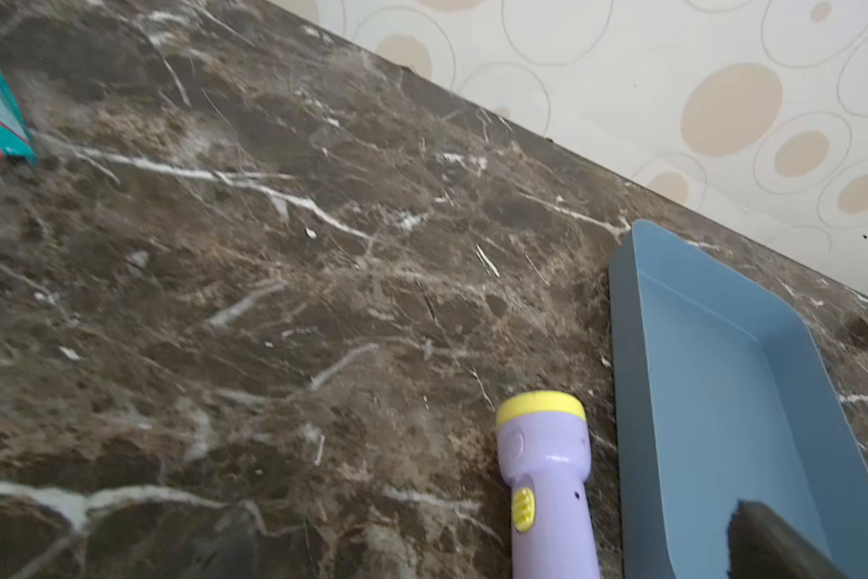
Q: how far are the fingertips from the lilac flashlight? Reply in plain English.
Around 13cm, I'd say.
